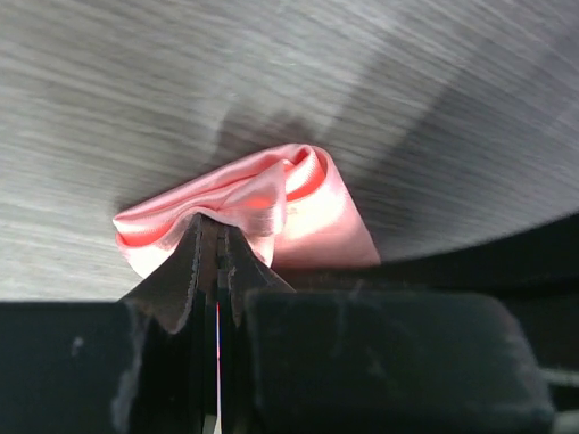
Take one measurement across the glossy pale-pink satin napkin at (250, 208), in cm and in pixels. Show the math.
True size ≈ 8.2 cm
Edge pixels: (118, 214), (353, 204)
Apparent size = √((353 − 118)² + (214 − 204)²) = 235 px
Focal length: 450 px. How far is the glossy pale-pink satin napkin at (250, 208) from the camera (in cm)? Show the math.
Distance = focal length × true size ÷ apparent size = 450 × 8.2 ÷ 235 = 15.7 cm
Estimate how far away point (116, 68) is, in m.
0.120
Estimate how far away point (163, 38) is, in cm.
11.7
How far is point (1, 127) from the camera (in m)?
0.122
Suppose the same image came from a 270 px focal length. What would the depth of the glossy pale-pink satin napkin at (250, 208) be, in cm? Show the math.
Distance = focal length × true size ÷ apparent size = 270 × 8.2 ÷ 235 = 9.4 cm
